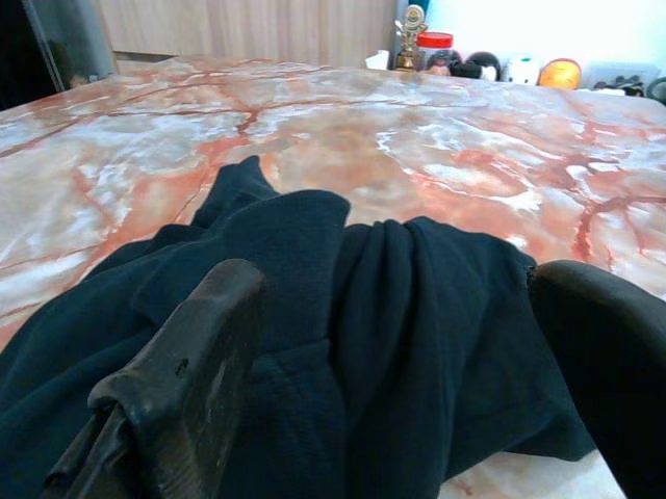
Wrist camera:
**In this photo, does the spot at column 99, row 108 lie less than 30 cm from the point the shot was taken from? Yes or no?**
No.

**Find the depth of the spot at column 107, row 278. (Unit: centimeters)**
It's 17 cm away.

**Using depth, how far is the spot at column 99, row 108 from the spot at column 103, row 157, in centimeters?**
19 cm or so.

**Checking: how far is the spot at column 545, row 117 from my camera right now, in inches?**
Somewhere near 22 in.

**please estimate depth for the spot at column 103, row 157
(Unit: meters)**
I'd say 0.43 m.

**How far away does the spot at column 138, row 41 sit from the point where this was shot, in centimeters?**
About 95 cm.

